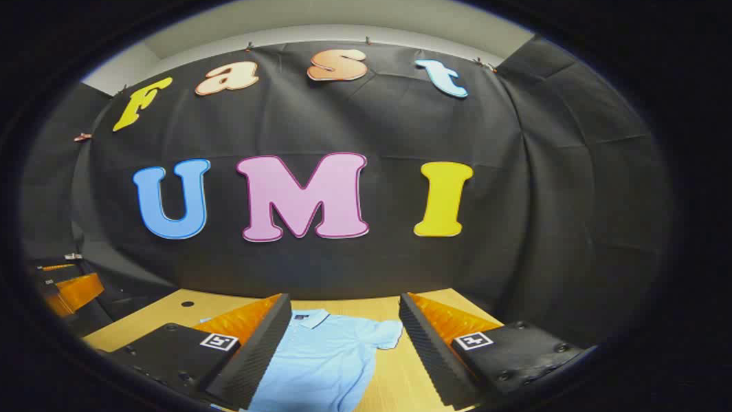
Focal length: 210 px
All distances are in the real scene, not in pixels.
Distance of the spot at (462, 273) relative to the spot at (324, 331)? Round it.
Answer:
60 centimeters
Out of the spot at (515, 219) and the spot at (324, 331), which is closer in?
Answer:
the spot at (324, 331)
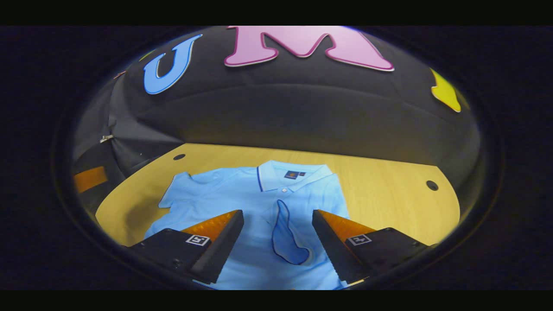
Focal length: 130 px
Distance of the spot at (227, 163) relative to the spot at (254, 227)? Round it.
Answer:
25 centimeters
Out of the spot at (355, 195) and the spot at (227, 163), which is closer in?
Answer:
the spot at (355, 195)
